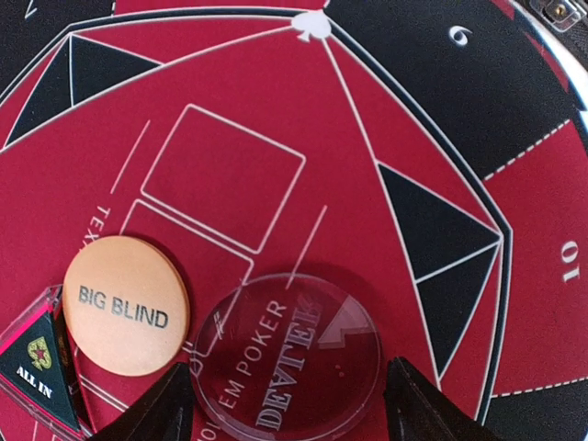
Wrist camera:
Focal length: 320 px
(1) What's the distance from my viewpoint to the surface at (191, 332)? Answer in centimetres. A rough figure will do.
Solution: Estimated at 10 cm.
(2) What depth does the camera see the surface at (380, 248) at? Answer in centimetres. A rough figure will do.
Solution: About 10 cm from the camera.
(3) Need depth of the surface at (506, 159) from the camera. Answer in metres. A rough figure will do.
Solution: 0.11 m from the camera.
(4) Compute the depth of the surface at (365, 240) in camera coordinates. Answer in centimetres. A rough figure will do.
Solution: Close to 10 cm.
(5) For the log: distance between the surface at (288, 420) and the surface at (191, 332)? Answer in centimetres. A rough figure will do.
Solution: About 4 cm apart.
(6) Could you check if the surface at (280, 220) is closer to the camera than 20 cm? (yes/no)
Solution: yes
